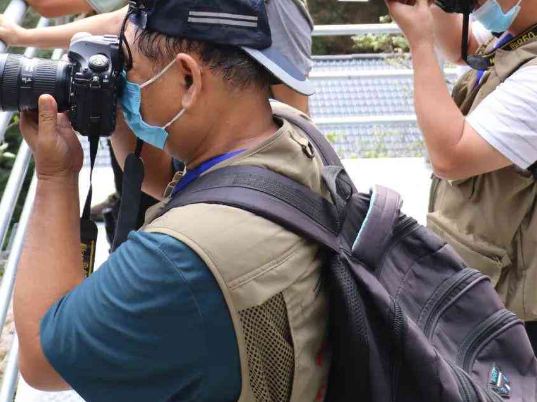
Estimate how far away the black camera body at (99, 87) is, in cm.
107.6
